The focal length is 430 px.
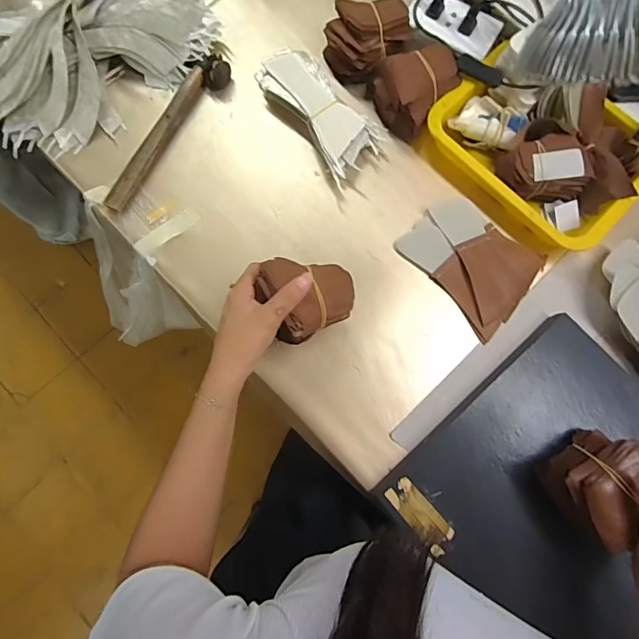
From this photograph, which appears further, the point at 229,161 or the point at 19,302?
the point at 19,302

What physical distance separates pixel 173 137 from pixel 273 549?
1.824ft

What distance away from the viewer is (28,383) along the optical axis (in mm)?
1211

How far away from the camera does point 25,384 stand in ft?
3.967

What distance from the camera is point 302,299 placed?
0.425 metres

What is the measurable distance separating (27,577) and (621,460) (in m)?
1.365

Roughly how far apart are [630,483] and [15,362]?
1428 mm

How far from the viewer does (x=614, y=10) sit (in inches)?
9.05

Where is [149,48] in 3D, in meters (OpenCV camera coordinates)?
(-0.221, -0.353, 0.560)

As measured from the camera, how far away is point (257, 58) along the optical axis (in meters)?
0.596

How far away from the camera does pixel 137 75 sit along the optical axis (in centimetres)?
58.5

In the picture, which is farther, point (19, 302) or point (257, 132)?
point (19, 302)

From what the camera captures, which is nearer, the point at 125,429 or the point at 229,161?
the point at 229,161

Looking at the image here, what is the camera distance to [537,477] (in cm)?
45.8

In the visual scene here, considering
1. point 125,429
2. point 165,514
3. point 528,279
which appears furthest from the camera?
point 125,429

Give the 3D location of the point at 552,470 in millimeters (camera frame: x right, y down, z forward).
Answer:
(233, 151, 430)

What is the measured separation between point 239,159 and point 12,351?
107.3 centimetres

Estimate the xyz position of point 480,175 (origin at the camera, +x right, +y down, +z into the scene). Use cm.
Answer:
(19.6, -17.5, 52.3)

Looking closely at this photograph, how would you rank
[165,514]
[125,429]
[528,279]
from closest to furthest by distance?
1. [165,514]
2. [528,279]
3. [125,429]

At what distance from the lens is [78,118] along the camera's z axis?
22.11 inches

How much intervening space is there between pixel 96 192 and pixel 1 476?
103.3 centimetres

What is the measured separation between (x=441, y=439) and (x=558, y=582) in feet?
0.577

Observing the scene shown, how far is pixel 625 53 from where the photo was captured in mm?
240
